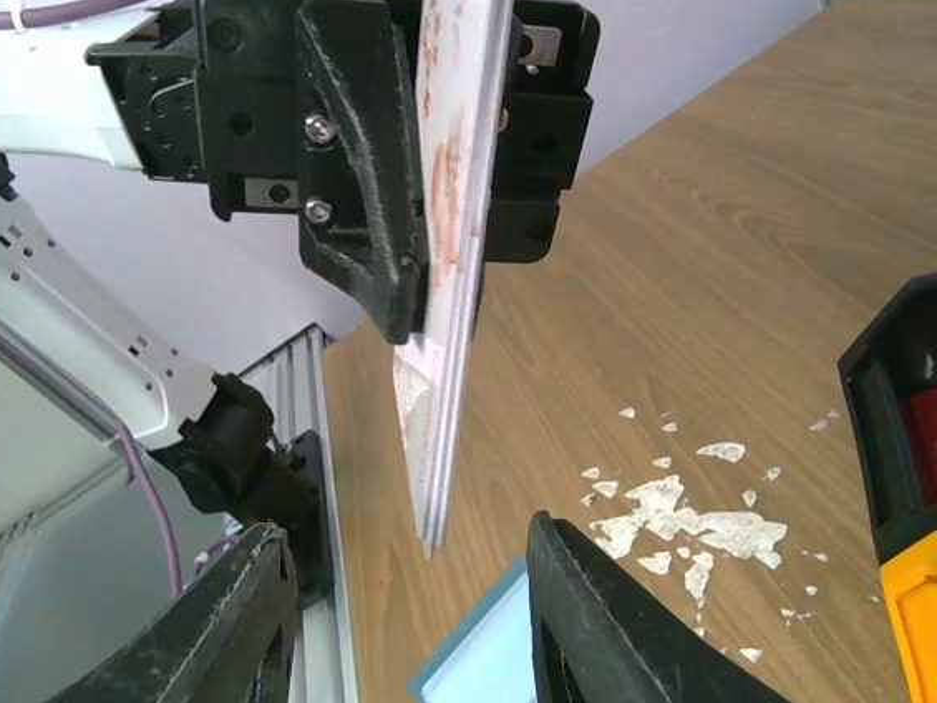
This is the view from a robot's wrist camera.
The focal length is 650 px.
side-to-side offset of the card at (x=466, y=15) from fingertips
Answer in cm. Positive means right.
0.7
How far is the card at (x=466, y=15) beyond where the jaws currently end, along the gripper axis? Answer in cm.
2.2
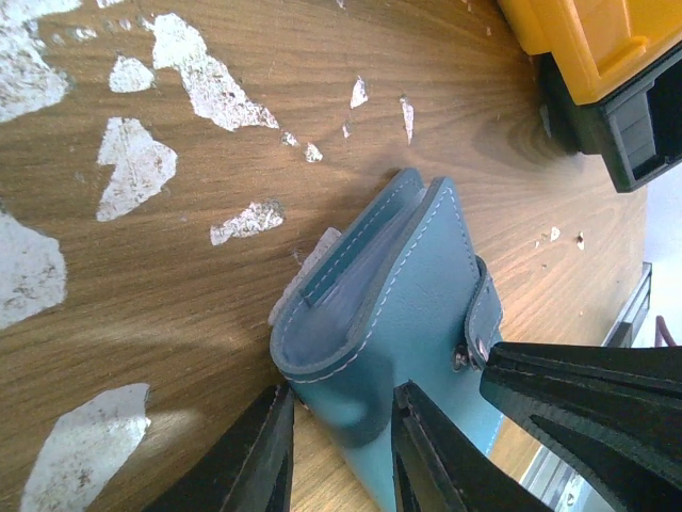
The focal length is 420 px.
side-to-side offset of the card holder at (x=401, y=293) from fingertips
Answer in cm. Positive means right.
1.4
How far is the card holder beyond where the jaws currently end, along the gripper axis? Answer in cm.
1.3
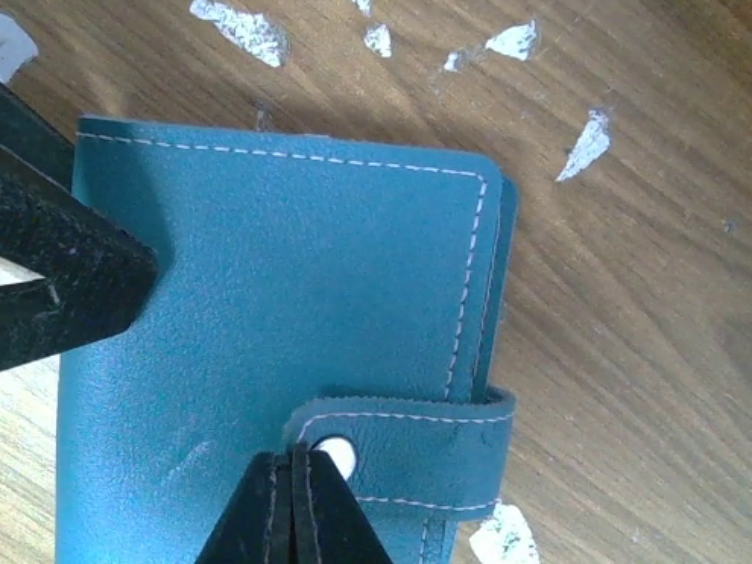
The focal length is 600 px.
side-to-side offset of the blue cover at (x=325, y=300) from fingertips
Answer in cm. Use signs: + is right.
0.5
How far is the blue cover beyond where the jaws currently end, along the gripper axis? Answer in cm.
1.5
